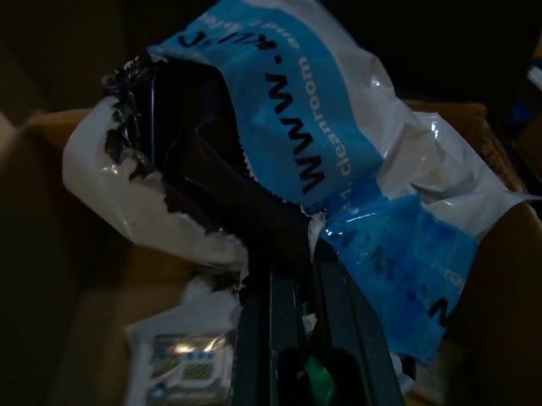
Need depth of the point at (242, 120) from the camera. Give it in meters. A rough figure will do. 0.10 meters
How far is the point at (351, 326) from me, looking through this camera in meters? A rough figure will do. 0.07 meters
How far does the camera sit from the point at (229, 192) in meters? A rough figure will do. 0.08 meters
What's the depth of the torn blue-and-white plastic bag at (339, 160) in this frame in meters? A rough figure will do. 0.11 meters
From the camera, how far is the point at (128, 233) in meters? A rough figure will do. 0.08 meters
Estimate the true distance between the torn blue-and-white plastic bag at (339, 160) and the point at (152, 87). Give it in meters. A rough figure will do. 0.06 meters
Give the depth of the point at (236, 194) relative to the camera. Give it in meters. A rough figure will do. 0.08 meters
